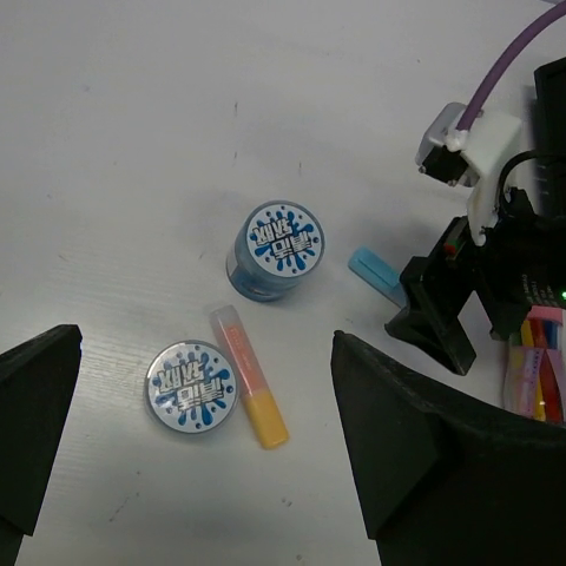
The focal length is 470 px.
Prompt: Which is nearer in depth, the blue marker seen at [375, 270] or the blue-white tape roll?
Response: The blue-white tape roll

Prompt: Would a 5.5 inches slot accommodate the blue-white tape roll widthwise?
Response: Yes

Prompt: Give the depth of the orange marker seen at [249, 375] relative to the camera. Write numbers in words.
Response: Fourteen inches

